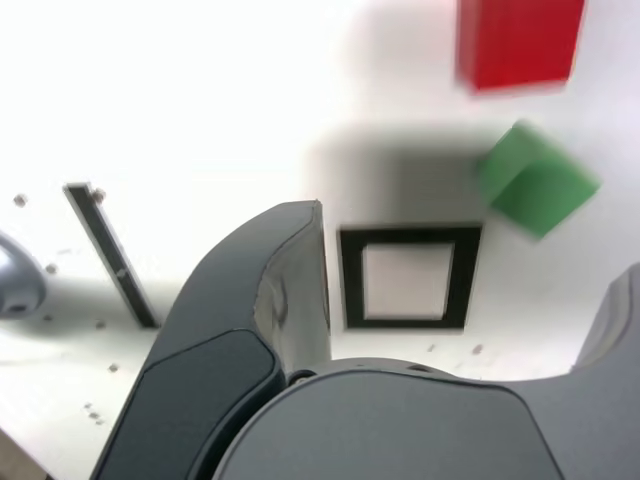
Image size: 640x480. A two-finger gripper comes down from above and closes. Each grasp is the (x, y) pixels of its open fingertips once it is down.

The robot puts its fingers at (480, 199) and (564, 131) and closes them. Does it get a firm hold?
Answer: Yes

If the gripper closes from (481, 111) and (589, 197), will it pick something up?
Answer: Yes

